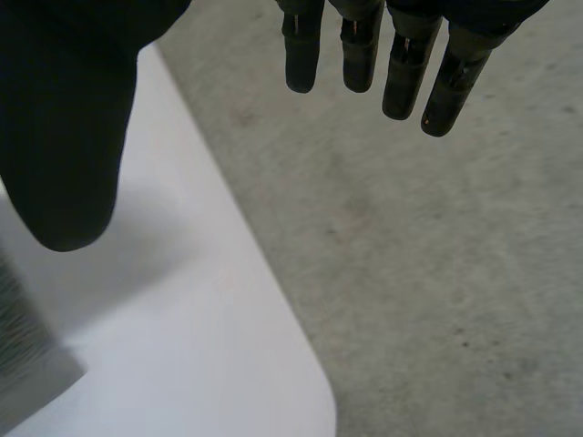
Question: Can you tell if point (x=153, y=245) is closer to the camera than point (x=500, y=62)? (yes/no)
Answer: Yes.

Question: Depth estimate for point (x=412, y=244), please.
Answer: Somewhere near 50.0 centimeters.

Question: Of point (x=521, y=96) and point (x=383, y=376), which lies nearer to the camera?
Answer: Point (x=521, y=96) is the nearer one.

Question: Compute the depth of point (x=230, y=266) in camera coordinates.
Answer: The camera is 43.8 centimeters from point (x=230, y=266).

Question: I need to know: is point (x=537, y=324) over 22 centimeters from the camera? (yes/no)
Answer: Yes.

